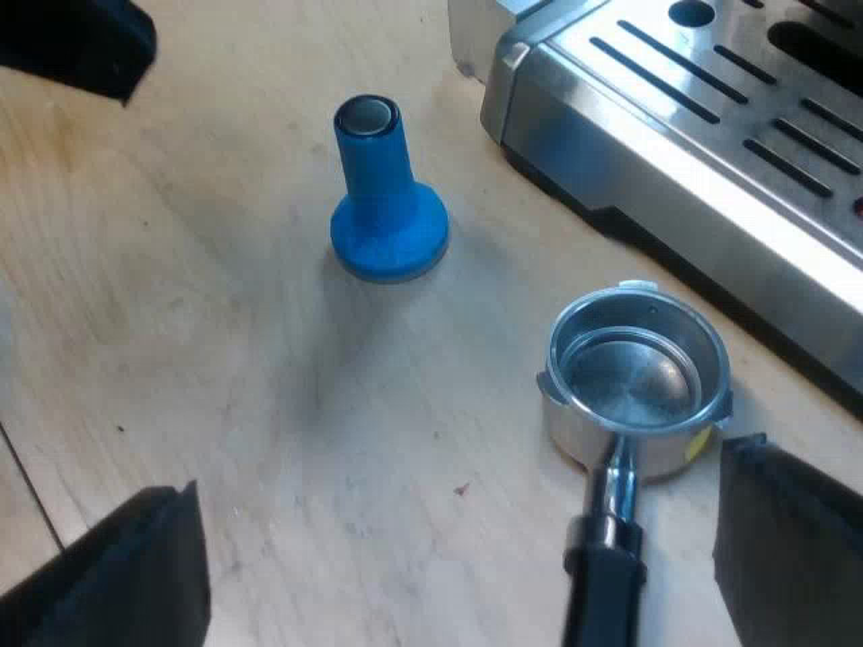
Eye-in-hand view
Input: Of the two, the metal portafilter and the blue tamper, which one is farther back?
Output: The blue tamper, I'd say.
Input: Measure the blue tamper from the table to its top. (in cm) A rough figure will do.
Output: It stands 7 centimeters high.
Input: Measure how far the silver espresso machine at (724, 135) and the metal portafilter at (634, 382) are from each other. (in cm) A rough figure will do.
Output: My estimate is 10 centimeters.
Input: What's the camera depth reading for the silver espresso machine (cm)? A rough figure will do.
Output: Estimated at 30 centimeters.
